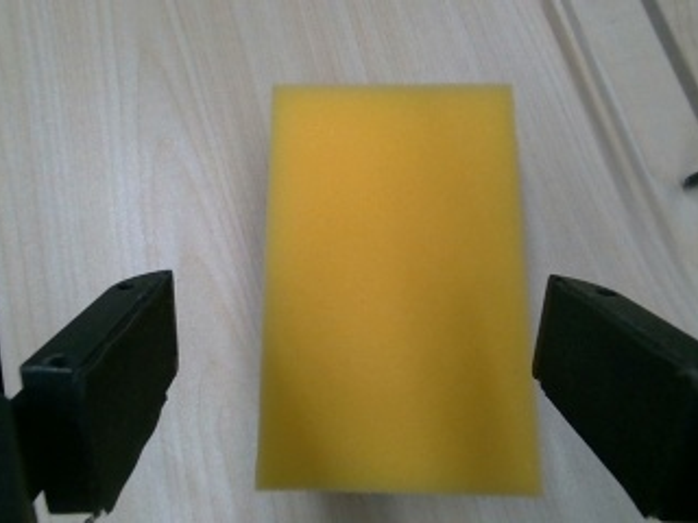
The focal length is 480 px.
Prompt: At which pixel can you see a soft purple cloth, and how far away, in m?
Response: I don't see any soft purple cloth in this image.

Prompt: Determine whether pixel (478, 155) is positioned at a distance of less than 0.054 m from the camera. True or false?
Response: False.

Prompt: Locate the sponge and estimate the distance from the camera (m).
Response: (398, 286), 0.125 m

